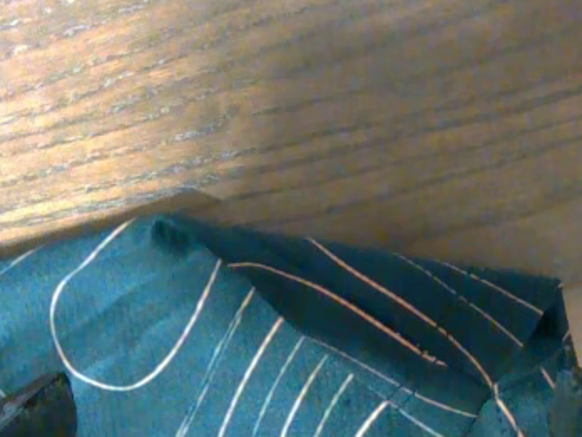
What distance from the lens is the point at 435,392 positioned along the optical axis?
134mm

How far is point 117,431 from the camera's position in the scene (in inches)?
5.86

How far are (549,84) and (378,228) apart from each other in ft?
0.18

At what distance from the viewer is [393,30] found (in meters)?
0.14

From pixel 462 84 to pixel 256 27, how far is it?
56 millimetres

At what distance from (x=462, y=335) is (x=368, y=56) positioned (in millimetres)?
75

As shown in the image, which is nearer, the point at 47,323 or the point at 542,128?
the point at 542,128

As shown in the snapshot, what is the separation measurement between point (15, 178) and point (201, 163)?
0.06m

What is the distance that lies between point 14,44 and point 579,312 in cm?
17.0

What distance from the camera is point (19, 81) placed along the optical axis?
0.16 meters

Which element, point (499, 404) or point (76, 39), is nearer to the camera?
point (499, 404)

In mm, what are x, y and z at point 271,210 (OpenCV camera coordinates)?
(-5, -2, 144)

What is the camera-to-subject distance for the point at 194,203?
0.485 ft

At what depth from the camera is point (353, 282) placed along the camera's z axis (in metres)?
0.14

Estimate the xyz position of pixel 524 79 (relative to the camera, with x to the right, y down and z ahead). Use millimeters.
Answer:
(59, -35, 134)

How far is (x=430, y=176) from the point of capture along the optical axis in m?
0.14

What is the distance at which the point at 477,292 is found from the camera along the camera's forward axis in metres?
0.13

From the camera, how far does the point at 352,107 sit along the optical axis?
141mm

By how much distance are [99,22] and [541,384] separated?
0.15 meters

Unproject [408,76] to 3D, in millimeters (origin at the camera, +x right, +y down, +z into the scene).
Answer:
(30, -37, 139)
